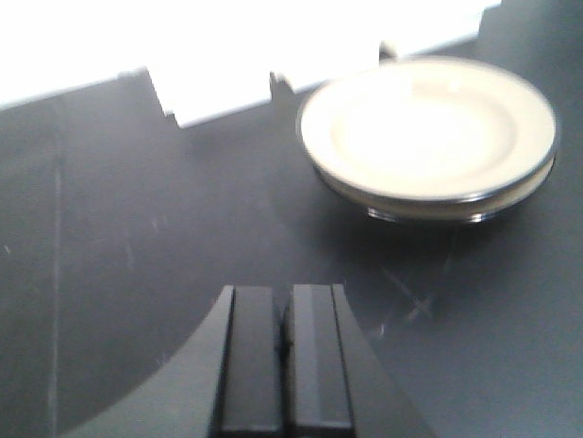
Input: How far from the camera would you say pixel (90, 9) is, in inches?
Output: 26.4 inches
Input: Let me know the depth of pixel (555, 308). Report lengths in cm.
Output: 35.5 centimeters
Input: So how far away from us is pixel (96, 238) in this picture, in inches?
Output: 18.8 inches
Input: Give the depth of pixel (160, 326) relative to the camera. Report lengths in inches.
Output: 15.3 inches
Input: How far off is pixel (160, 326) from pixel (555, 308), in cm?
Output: 30.5 centimeters
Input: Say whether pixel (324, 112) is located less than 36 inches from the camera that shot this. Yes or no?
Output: yes
